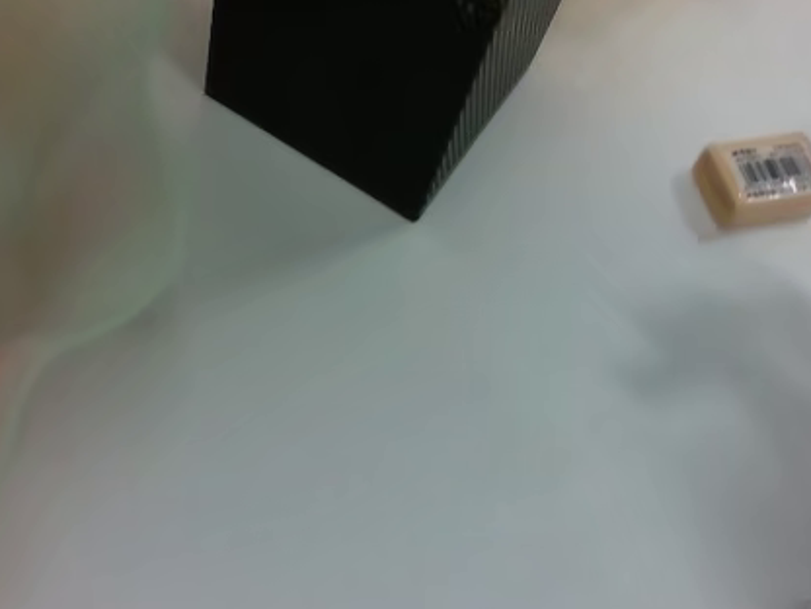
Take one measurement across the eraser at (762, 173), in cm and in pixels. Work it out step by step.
Physical size ≈ 2.4 cm
Opposite edges: (758, 140), (769, 223)
Size in the image = √((769 − 758)² + (223 − 140)²) = 84 px
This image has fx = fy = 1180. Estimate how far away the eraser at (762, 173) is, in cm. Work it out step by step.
Distance from the camera = focal length × physical size / size in the image = 1180 × 2.4 / 84 = 33.7 cm
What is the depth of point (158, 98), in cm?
26.3
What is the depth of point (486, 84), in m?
0.285
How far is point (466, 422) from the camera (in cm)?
29.6
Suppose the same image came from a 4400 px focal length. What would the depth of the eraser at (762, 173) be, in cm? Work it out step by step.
Distance from the camera = focal length × physical size / size in the image = 4400 × 2.4 / 84 = 125.7 cm
